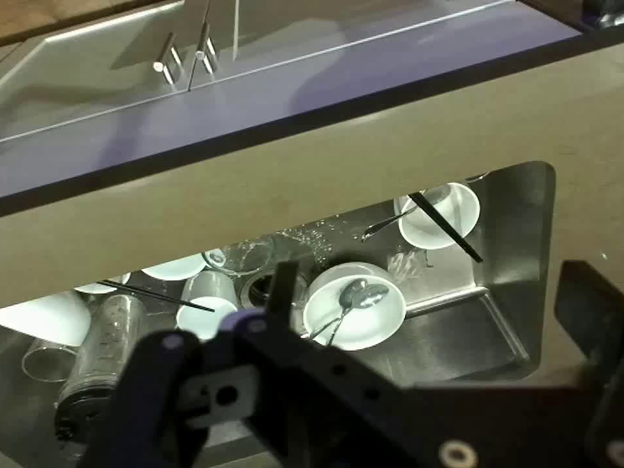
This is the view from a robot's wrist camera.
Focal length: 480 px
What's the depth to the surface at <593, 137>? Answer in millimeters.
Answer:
458
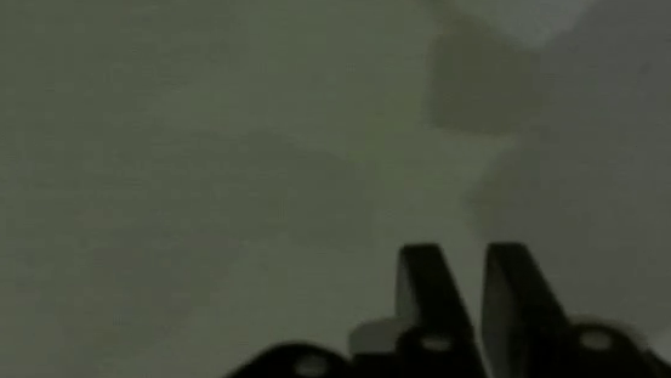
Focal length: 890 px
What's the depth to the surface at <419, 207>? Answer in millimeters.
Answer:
323
